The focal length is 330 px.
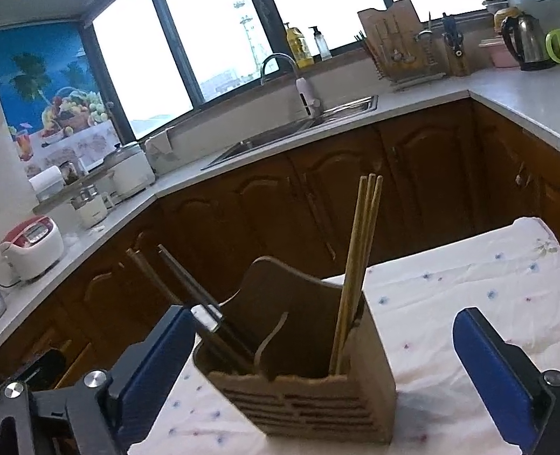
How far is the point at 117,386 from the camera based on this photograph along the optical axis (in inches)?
2.94

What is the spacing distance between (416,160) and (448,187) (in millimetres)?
170

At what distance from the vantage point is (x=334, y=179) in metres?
1.259

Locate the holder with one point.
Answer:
[315, 378]

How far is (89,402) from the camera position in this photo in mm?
65

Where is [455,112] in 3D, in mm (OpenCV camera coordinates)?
(613, -407, 1003)

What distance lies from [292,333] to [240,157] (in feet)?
3.761

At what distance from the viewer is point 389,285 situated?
0.448m

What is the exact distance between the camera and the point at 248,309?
0.297m

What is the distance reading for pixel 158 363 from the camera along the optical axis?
92 mm

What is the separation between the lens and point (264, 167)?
1310 millimetres

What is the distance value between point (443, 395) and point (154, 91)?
2.350m

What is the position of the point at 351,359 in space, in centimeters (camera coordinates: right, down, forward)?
(4.6, 8.9, 20.7)

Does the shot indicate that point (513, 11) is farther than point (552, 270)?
Yes

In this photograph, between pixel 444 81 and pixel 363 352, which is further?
pixel 444 81

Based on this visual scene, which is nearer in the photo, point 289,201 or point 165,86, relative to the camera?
point 289,201

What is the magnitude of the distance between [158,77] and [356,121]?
1.558 meters

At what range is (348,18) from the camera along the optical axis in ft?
5.047
